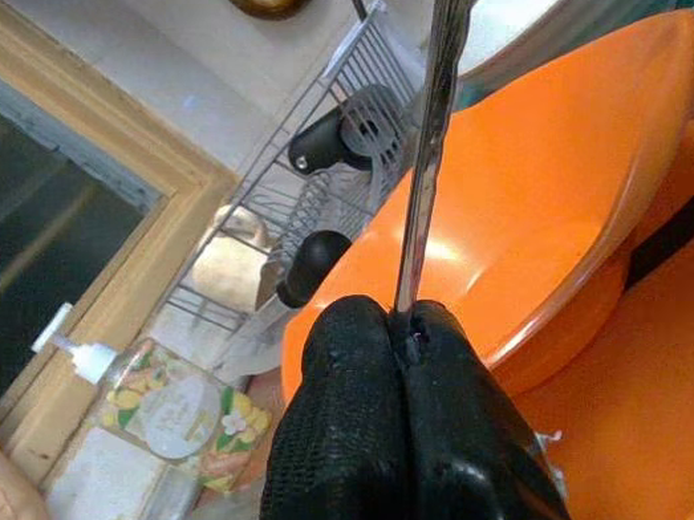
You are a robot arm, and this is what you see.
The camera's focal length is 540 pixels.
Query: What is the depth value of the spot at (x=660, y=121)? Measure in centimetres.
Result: ~14.1 centimetres
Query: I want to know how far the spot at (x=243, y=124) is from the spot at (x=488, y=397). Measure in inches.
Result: ~30.9 inches
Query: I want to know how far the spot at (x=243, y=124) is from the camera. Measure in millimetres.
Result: ~802 millimetres
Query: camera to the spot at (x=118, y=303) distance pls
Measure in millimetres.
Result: ~578 millimetres
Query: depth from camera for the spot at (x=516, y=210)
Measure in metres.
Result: ~0.272 metres
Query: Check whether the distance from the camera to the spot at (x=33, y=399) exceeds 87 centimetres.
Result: no
